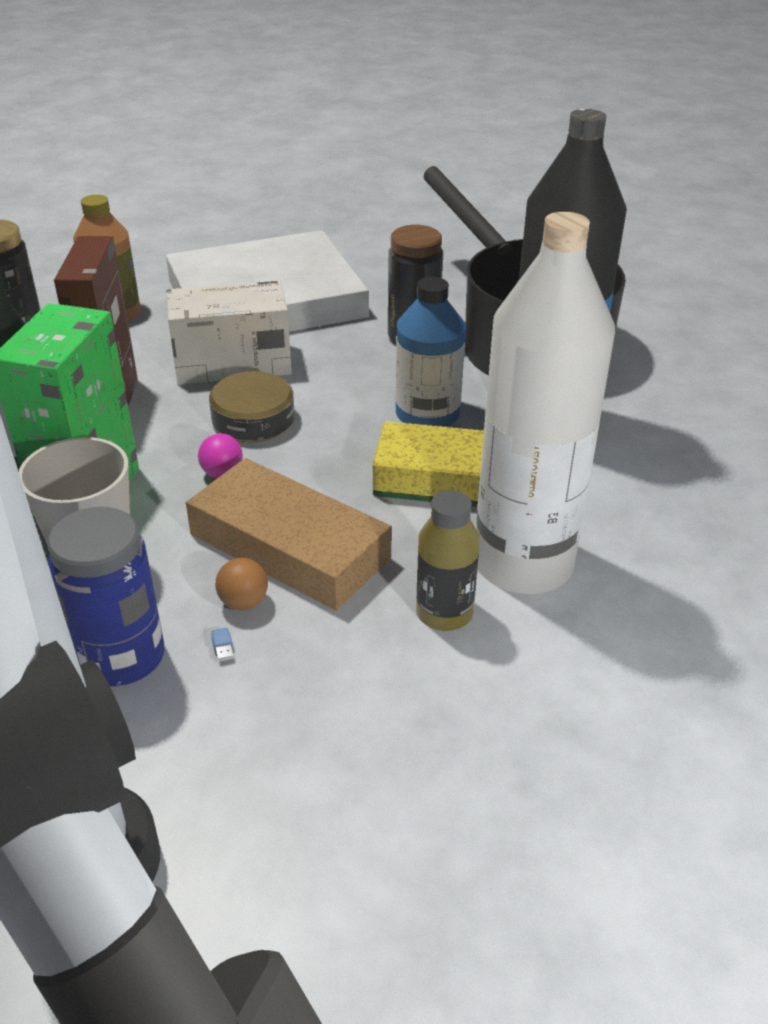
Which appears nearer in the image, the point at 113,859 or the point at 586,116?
the point at 113,859

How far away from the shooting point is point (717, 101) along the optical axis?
1.82 meters

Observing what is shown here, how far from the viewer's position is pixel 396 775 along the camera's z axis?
0.72 m

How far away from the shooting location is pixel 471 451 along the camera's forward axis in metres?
0.95

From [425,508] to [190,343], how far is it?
32.3cm

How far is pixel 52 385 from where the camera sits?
821mm

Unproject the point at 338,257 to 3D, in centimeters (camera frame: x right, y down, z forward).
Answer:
(-5.6, -31.3, 125.7)

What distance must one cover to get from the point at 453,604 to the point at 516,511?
0.09 metres

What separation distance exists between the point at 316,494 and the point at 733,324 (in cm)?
60.3

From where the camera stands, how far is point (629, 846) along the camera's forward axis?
678mm

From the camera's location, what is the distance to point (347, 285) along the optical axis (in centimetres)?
120.1

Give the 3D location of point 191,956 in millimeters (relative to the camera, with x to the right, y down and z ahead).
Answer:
(-70, 161, 371)

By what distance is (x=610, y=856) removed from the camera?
67.3 centimetres

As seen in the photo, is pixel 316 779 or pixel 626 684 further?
pixel 626 684

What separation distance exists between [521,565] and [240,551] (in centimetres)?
24.0

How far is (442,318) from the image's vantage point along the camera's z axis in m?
0.98

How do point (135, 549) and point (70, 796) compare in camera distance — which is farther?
point (135, 549)
